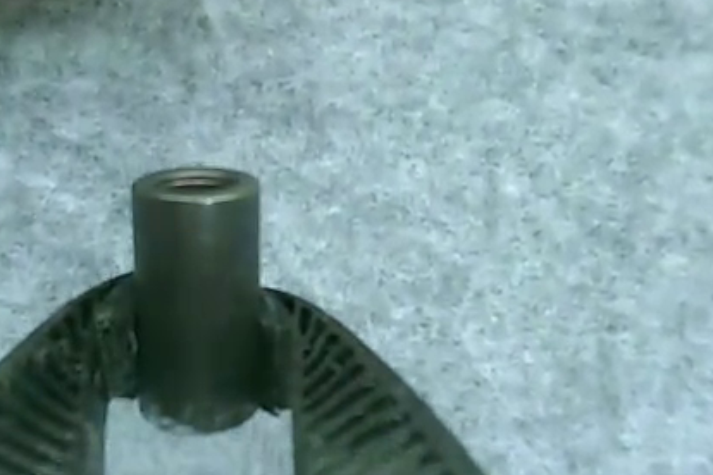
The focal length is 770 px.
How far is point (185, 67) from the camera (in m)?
0.169
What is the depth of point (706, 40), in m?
0.167
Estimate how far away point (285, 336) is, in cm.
11.1
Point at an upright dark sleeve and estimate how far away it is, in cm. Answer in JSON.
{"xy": [197, 284], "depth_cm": 10.9}
